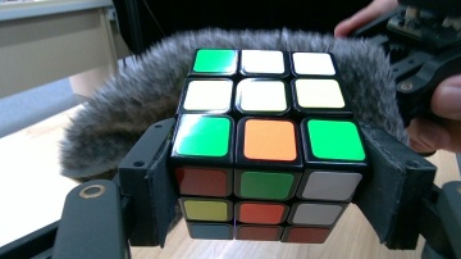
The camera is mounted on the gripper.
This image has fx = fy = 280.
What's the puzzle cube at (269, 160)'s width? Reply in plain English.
2.2 inches wide.
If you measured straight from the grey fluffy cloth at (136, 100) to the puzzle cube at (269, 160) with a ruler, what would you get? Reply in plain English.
Around 3.8 inches, point to point.
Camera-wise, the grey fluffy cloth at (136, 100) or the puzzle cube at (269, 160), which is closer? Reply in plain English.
The nearer one is the puzzle cube.
